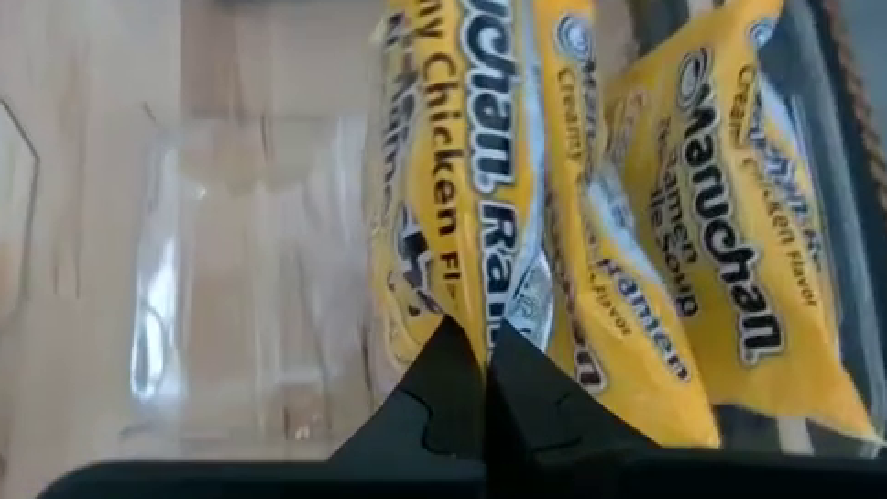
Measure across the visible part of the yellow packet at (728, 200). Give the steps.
True span ≈ 12.4 cm
Edge pixels: (692, 21), (772, 415)
Apparent span = √((772 − 692)² + (415 − 21)²) = 402 px
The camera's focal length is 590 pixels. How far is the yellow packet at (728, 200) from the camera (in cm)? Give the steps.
Distance = focal length × true span ÷ apparent span = 590 × 12.4 ÷ 402 = 18.2 cm
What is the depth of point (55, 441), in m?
0.24
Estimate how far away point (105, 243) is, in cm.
26.5
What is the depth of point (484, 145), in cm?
9.6
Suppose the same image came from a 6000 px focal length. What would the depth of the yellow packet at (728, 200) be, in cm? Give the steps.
Distance = focal length × true span ÷ apparent span = 6000 × 12.4 ÷ 402 = 185.1 cm
